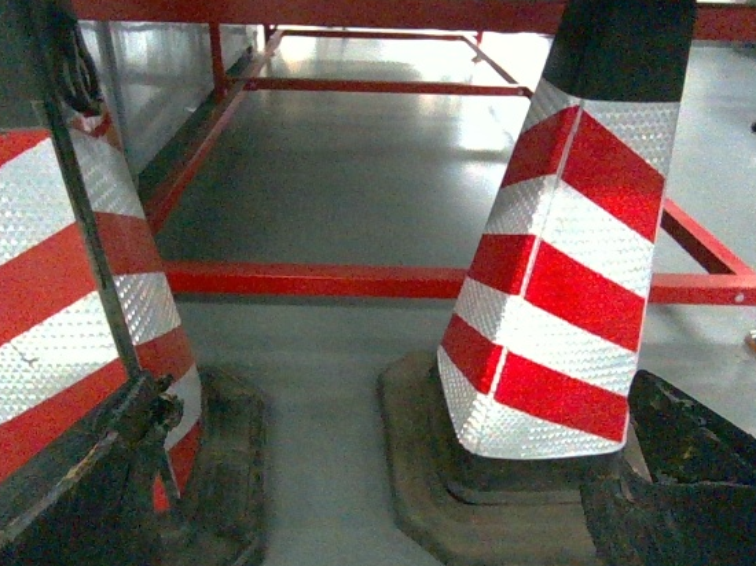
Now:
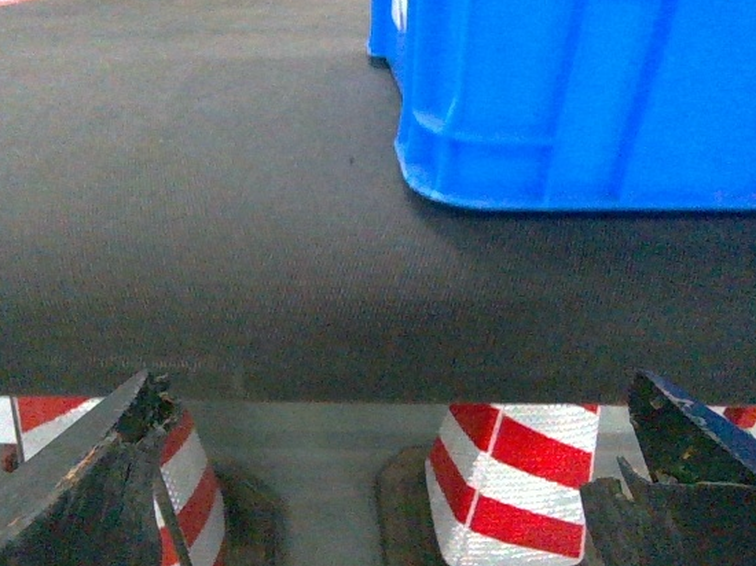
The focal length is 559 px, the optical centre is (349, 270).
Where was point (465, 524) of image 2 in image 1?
[488, 394]
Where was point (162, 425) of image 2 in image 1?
on the gripper
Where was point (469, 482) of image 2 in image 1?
[495, 340]
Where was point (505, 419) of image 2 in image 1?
[543, 247]
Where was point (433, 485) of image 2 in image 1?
[447, 368]
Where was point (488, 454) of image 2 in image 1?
[520, 296]
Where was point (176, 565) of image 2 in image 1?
hidden
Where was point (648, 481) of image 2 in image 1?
on the gripper
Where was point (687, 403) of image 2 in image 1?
on the gripper
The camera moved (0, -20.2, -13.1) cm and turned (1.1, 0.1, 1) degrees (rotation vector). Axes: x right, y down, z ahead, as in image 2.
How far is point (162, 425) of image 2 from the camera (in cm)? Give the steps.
Same point in image 1: it moves with the camera, so can't triangulate
Depth by eye ≈ 9.6 cm
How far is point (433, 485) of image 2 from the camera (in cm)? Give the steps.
Same point in image 1: (447, 368)
Lens distortion: small
Without the rotation = (447, 368) rotated by (-1.1, -0.1, -1) degrees = (448, 377)
Shift in y = 377 - 485 = -108 px
Pixels from centre = 377 - 270 = 107 px
Depth = (focal length · move down - pixels from centre · move ahead) / shift = (559 · (-20.2) - 107 · (-13.1)) / (-108) = (-11291.8 - (-1401.7)) / (-108) = -9890.1 / (-108) = 91.6 cm
